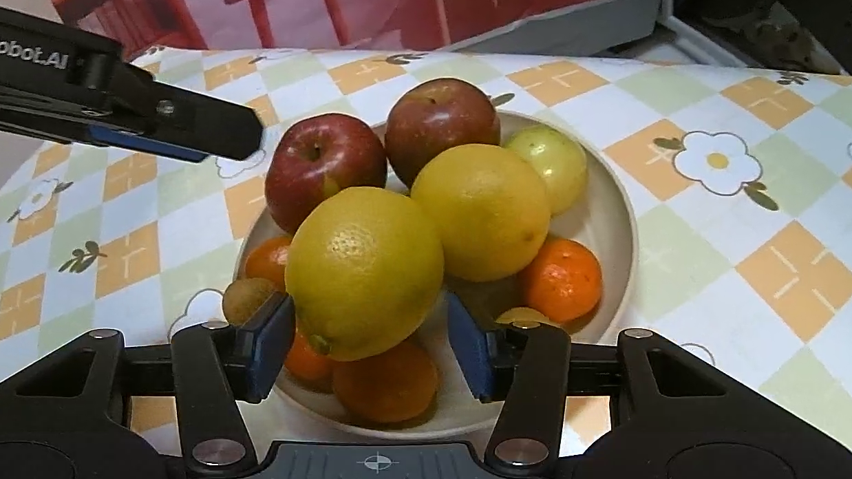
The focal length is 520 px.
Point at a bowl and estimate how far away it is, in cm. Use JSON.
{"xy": [603, 220], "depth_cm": 23.0}
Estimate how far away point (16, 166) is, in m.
1.167
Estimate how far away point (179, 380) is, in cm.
7.6
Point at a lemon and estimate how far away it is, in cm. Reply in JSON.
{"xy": [366, 260], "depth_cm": 16.5}
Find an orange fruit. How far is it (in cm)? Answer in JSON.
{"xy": [561, 282], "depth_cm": 19.7}
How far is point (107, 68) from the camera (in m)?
0.115
